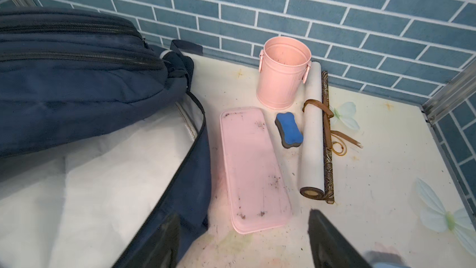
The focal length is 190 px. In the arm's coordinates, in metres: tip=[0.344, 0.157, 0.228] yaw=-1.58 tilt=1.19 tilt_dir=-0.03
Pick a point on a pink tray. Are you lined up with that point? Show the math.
Pink tray: pixel (260, 205)
Going straight down, the gripper lands at: (231, 266)
Gap right in the image ≈ 0.040 m
Gap up in the image ≈ 0.063 m
Image right, in the arm's axes = (cos(yaw), sin(yaw)) = (cos(-1.58), sin(-1.58)) = (-0.009, -1.000)
Image up, in the arm's axes = (-sin(yaw), cos(yaw)) = (1.000, -0.009)
Move = gap right × image right + gap up × image up = 0.040 × (-0.009, -1.000) + 0.063 × (1.000, -0.009) = (0.063, -0.041) m
Goal = tip + move = (0.344, 0.157) + (0.063, -0.041) = (0.407, 0.116) m
Length of the move = √(0.063² + (-0.041)²) = 0.075 m
Lined up (within 0.02 m)? 0.075 ≥ 0.02, so no
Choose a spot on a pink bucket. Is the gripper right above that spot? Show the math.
Pink bucket: pixel (284, 55)
Going straight down, the gripper lands at: (231, 266)
Gap right in the image ≈ 0.114 m
Gap up in the image ≈ 0.352 m
Image right, in the arm's axes = (cos(yaw), sin(yaw)) = (cos(-1.58), sin(-1.58)) = (-0.009, -1.000)
Image up, in the arm's axes = (-sin(yaw), cos(yaw)) = (1.000, -0.009)
Move = gap right × image right + gap up × image up = 0.114 × (-0.009, -1.000) + 0.352 × (1.000, -0.009) = (0.351, -0.117) m
Goal = tip + move = (0.344, 0.157) + (0.351, -0.117) = (0.695, 0.040) m
Length of the move = √(0.351² + (-0.117)²) = 0.370 m
Lined up (within 0.02 m)? 0.370 ≥ 0.02, so no
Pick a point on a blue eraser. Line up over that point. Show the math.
Blue eraser: pixel (291, 136)
Going straight down, the gripper lands at: (231, 266)
Gap right in the image ≈ 0.113 m
Gap up in the image ≈ 0.186 m
Image right, in the arm's axes = (cos(yaw), sin(yaw)) = (cos(-1.58), sin(-1.58)) = (-0.009, -1.000)
Image up, in the arm's axes = (-sin(yaw), cos(yaw)) = (1.000, -0.009)
Move = gap right × image right + gap up × image up = 0.113 × (-0.009, -1.000) + 0.186 × (1.000, -0.009) = (0.185, -0.115) m
Goal = tip + move = (0.344, 0.157) + (0.185, -0.115) = (0.529, 0.042) m
Length of the move = √(0.185² + (-0.115)²) = 0.218 m
Lined up already (within 0.02 m)? 0.218 ≥ 0.02, so no
